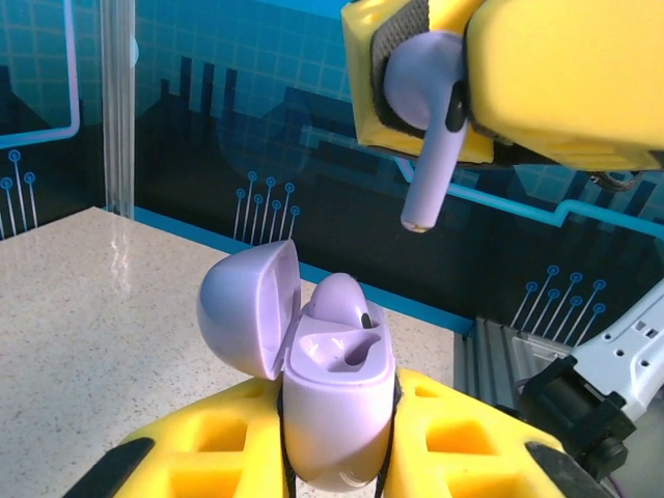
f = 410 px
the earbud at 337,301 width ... 1.2cm
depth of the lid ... 6.6cm
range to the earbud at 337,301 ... 8.4cm
